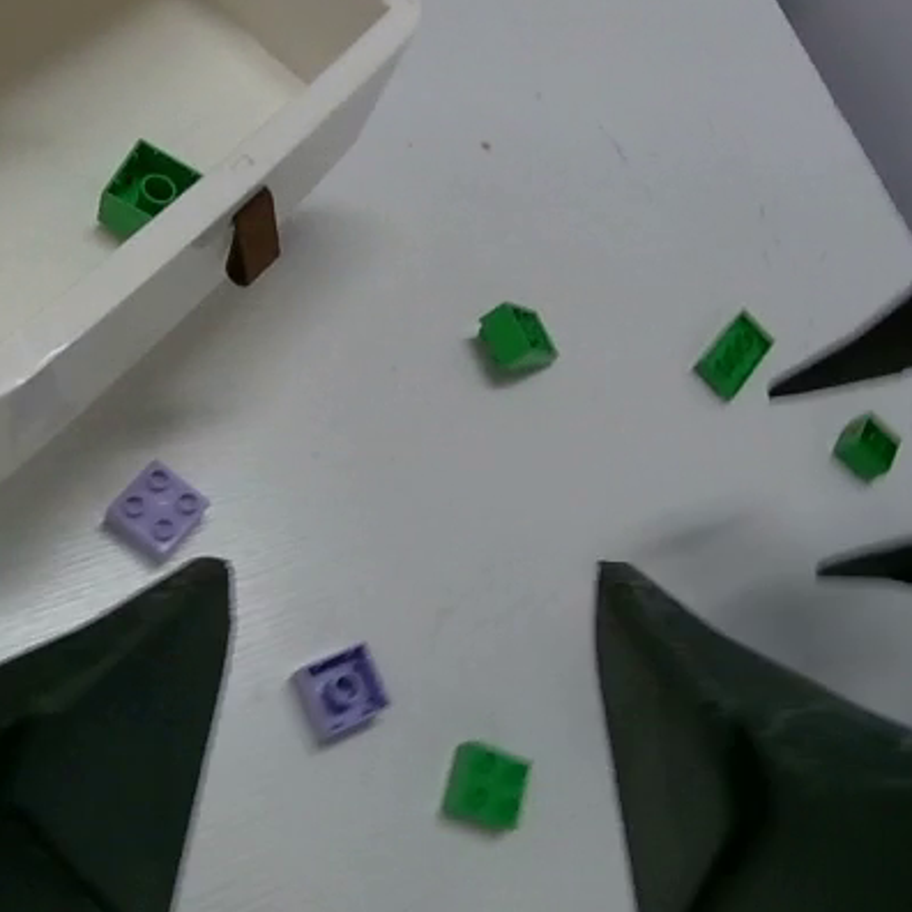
(1) So that the arms' paths don't cross, which object should the left-hand arm in the image handle, the small green lego at (742,344) or the purple lego at (344,694)?
Solution: the purple lego
(2) First claim: the green studded plastic brick at (487,779) is nearer the camera than the small green lego at (742,344). Second claim: the small green lego at (742,344) is nearer the camera than the green studded plastic brick at (487,779). Which is false, the first claim or the second claim?
Solution: the second claim
(3) A robot must accept the correct claim about distance to the camera. Which does it accept: the green studded plastic brick at (487,779) is nearer or the small green lego at (742,344) is nearer?
Solution: the green studded plastic brick is nearer
(4) Suppose the green studded plastic brick at (487,779) is centered in the frame; which way should the camera turn to center the purple lego at (344,694) instead, right or left?
Solution: left
(5) Is pulling the green studded plastic brick at (487,779) to the right in the photo a way to move it away from the small green lego at (742,344)?
Solution: no
